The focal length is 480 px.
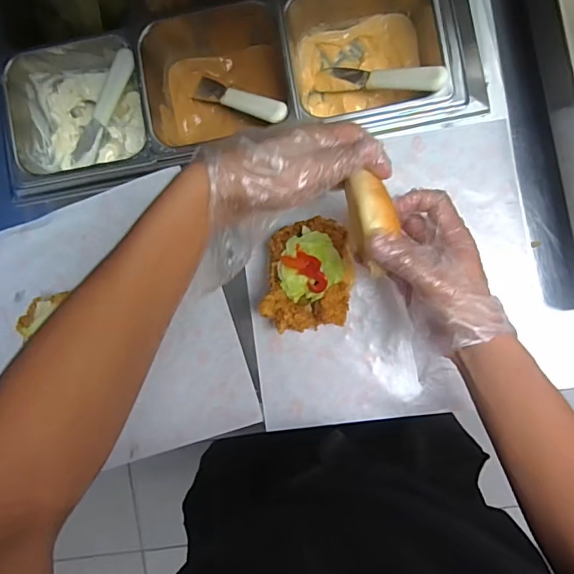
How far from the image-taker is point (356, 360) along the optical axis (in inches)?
20.85

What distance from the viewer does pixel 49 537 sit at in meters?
0.27

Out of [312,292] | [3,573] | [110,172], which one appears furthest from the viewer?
[110,172]

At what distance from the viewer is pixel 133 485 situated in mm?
1345

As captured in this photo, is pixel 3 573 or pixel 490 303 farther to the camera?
pixel 490 303

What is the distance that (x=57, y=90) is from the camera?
0.60m

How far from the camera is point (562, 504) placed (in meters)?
0.34

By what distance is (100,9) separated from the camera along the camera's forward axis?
53.6 centimetres

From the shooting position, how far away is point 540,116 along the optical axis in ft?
1.63

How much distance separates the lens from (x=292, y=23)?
52.4cm

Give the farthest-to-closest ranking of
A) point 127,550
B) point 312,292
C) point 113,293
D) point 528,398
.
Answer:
1. point 127,550
2. point 312,292
3. point 528,398
4. point 113,293

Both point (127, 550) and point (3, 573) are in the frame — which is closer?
point (3, 573)

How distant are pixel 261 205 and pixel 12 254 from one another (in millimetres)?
396

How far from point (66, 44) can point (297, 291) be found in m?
0.40

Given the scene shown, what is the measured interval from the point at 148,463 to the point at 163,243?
4.064ft

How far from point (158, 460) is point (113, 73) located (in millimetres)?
1135

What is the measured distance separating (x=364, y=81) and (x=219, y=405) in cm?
40.6

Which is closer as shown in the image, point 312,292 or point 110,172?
point 312,292

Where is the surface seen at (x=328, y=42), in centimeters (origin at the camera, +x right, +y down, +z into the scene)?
(5.2, -30.8, 59.3)

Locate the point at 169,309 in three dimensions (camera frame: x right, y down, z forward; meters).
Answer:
(-0.079, 0.015, 0.321)

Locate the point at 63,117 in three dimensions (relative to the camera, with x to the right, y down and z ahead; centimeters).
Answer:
(-29.1, -22.2, 61.7)

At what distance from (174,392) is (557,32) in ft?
1.74

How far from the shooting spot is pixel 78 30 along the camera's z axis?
0.55 m
